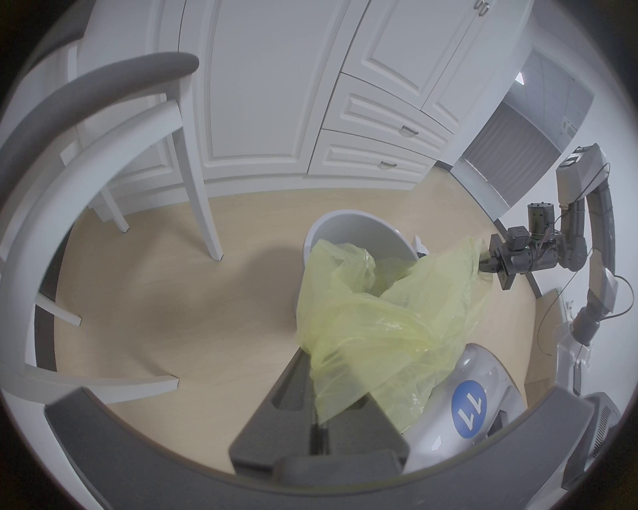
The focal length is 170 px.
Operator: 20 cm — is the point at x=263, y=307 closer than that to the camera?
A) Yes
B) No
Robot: B)
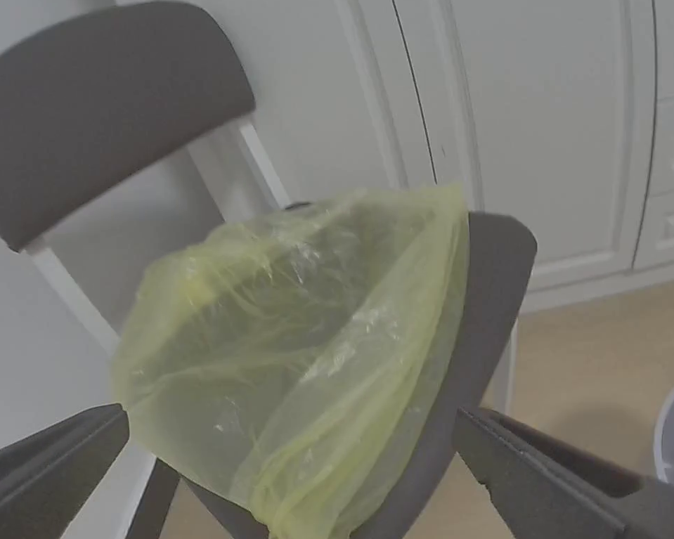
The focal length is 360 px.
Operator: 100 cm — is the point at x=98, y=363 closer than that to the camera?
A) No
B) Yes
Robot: B)
